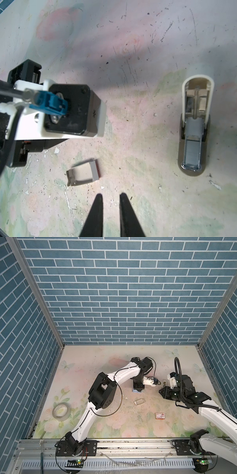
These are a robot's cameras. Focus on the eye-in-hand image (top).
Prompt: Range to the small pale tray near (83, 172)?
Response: 0.243 meters

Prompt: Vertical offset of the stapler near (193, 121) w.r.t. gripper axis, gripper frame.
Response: up: 0.025 meters

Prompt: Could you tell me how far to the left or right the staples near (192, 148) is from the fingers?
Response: right: 0.092 meters

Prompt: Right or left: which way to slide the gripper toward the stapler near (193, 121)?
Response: right

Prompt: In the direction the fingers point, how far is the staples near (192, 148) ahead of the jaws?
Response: 0.057 meters

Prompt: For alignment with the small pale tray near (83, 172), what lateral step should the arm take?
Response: left: 0.045 meters

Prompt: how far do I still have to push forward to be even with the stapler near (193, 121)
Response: 0.068 meters

